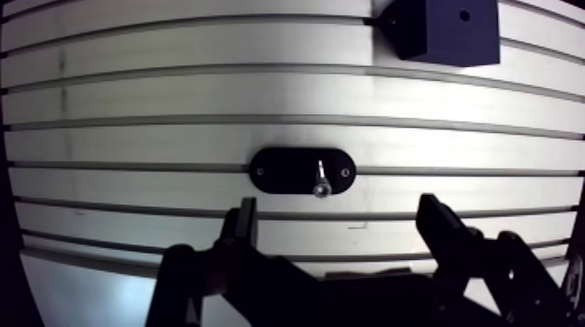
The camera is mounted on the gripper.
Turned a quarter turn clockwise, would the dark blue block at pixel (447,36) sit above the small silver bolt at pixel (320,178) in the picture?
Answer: no
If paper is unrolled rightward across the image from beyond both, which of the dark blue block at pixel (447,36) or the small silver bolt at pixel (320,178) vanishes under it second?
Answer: the dark blue block
